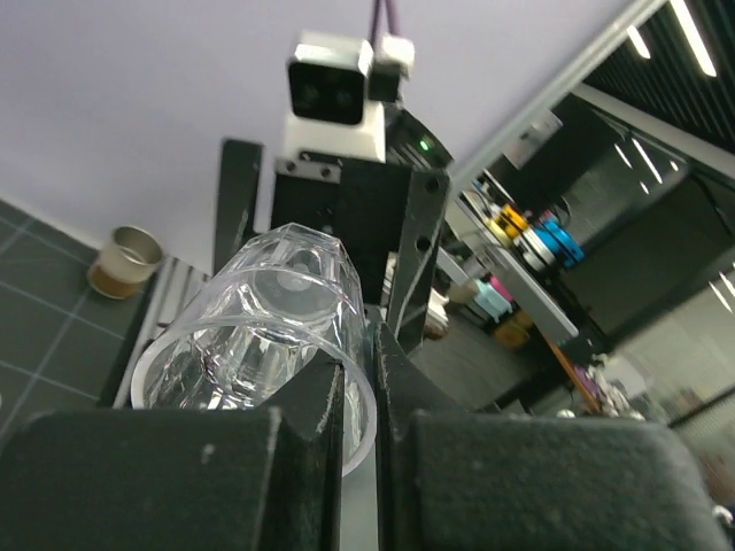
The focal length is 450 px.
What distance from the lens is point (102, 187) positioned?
2.219 ft

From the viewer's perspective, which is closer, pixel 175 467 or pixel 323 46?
pixel 175 467

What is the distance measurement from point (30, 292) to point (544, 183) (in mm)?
838

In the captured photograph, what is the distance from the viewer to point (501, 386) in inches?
155.14

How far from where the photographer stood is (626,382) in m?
2.964

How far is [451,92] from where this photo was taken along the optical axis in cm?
69.4

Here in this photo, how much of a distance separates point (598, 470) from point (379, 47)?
248 millimetres

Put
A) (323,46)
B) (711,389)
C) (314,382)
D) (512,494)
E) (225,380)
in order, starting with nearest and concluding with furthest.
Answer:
(512,494), (314,382), (225,380), (323,46), (711,389)

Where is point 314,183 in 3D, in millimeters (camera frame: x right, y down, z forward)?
(-32, -56, 265)

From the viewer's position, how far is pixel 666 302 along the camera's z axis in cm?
422.7

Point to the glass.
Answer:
(276, 333)

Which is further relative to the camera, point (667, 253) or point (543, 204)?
point (667, 253)

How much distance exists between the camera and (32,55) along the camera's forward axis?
1.854 ft

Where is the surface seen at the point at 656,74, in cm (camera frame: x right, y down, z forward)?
(255.7, -181.4, 396.1)

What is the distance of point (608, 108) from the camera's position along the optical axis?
190.10 inches

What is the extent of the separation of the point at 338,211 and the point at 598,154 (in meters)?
0.720

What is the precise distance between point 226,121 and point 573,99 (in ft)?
1.998

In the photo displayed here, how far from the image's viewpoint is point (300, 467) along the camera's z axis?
0.155 ft
